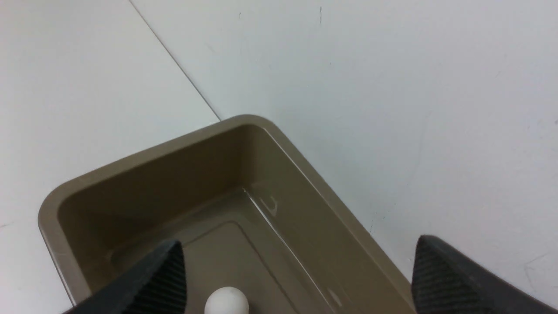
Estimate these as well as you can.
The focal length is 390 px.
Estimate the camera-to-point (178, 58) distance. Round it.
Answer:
0.58 meters
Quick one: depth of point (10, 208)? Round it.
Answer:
0.40 meters
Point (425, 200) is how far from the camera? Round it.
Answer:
0.30 meters
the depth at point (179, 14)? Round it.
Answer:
0.52 meters
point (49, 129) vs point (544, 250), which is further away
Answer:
Point (49, 129)
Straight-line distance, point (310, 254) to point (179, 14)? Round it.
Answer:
0.35 meters
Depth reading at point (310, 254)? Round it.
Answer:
0.42 meters
